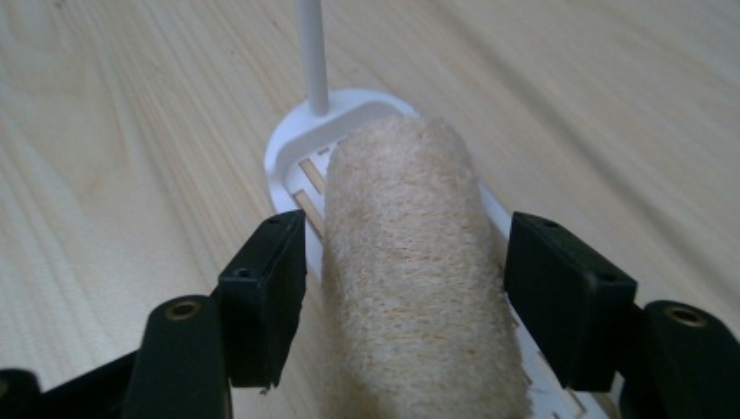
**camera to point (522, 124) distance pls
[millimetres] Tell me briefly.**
The range from the camera to point (522, 124) is 169 mm.

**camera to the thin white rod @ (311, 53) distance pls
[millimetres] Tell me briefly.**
The range from the camera to the thin white rod @ (311, 53) is 118 mm.

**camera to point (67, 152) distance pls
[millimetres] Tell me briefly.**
The range from the camera to point (67, 152) is 152 mm.

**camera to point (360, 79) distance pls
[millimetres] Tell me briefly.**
The range from the camera to point (360, 79) is 175 mm.

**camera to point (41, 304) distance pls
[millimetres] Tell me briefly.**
The range from the camera to point (41, 304) is 128 mm.

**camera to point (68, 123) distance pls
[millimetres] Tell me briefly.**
The range from the camera to point (68, 123) is 158 mm.

